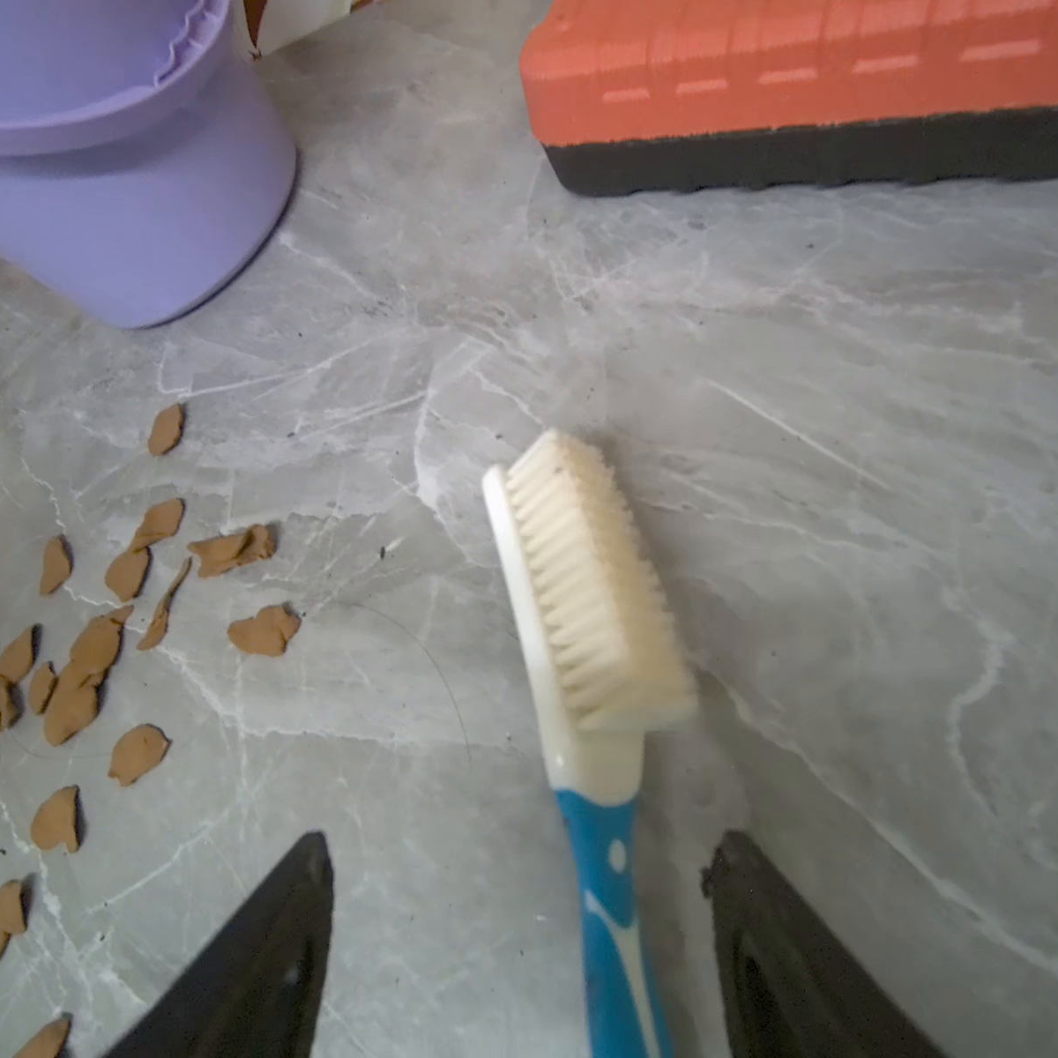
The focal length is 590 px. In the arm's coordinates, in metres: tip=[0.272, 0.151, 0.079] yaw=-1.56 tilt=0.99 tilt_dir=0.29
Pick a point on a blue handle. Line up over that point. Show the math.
Blue handle: pixel (607, 868)
Spot straight below the gripper: (594, 862)
Gap right in the image ≈ 0.002 m
Gap up in the image ≈ -0.001 m
Image right, in the arm's axes = (cos(yaw), sin(yaw)) = (cos(-1.56), sin(-1.56)) = (0.011, -1.000)
Image up, in the arm's axes = (-sin(yaw), cos(yaw)) = (1.000, 0.011)
Move = gap right × image right + gap up × image up = 0.002 × (0.011, -1.000) + (-0.001) × (1.000, 0.011) = (-0.001, -0.002) m
New position = tip + move = (0.272, 0.151) + (-0.001, -0.002) = (0.271, 0.149) m
Length of the move = √((-0.001)² + (-0.002)²) = 0.002 m
Lined up before moving (within 0.02 m)? 0.002 < 0.02, so yes
